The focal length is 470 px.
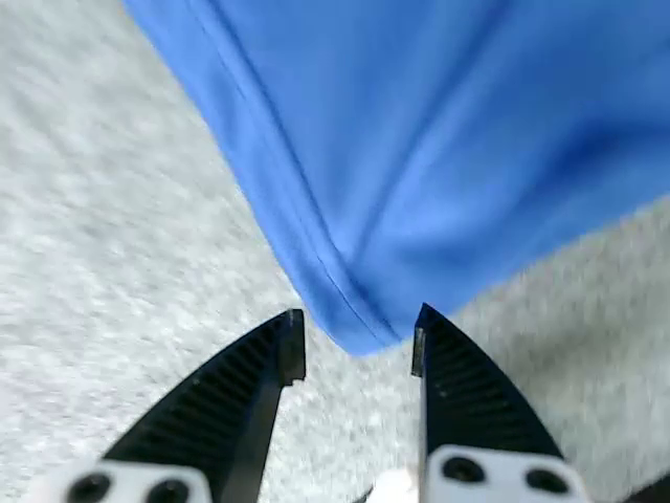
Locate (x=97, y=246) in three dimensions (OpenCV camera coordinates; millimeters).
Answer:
(-80, 1, 170)

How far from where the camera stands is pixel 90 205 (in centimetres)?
16.2

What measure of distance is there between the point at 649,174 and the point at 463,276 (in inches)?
2.82

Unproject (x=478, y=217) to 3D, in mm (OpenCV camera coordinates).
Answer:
(55, -10, 168)

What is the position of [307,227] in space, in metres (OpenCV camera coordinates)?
(-0.006, -0.006, 0.169)

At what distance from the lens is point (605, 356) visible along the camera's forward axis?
21.2cm

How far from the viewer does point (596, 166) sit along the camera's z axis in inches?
6.40

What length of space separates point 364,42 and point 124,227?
101 mm

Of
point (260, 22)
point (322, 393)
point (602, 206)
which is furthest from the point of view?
point (322, 393)

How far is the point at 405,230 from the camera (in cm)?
17.1

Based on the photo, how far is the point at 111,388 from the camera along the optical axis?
205 mm

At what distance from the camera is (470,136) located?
15.6 cm

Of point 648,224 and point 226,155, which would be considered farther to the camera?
point 648,224

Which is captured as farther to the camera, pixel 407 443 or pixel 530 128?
pixel 407 443

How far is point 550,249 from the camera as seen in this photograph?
0.179 metres

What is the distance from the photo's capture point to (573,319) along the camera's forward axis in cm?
20.0

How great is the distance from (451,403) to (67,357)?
0.167m

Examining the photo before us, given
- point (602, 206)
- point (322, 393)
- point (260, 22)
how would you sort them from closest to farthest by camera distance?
1. point (260, 22)
2. point (602, 206)
3. point (322, 393)

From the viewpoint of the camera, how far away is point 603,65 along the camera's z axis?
0.483ft

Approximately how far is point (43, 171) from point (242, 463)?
12.1 centimetres

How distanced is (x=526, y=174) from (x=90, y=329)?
0.172 metres

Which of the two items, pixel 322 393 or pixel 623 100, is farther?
pixel 322 393
